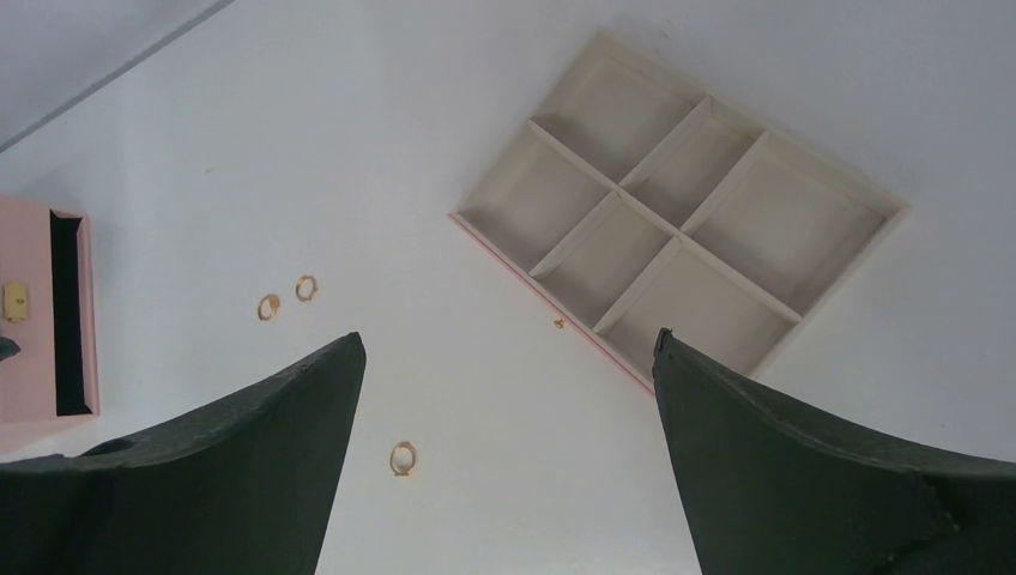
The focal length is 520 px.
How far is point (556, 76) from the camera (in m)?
0.383
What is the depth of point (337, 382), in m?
0.125
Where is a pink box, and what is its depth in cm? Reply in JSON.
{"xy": [32, 380], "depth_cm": 47.6}
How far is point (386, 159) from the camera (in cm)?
43.1
